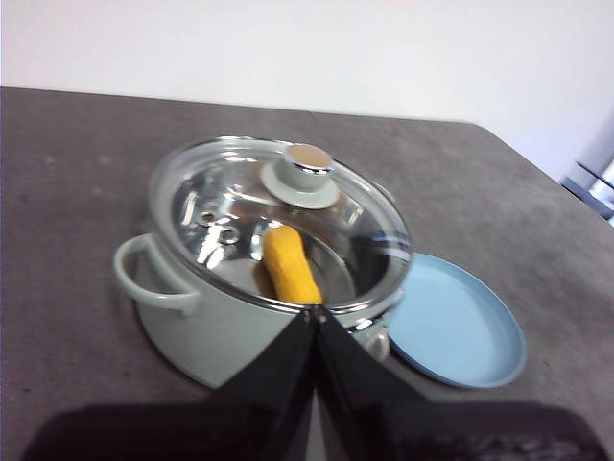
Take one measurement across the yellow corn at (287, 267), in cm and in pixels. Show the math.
Real span ≈ 4.2 cm
Edge pixels: (268, 274), (308, 261)
Apparent span = √((308 - 268)² + (274 - 261)²) = 42 px
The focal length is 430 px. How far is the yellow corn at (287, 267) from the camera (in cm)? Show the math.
Depth = focal length · real span / apparent span = 430 · 4.2 / 42 = 43.0 cm
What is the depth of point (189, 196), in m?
0.389
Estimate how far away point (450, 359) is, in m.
0.492
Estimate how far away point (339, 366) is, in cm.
9.2
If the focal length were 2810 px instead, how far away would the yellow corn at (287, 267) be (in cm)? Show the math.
Depth = focal length · real span / apparent span = 2810 · 4.2 / 42 = 281.0 cm
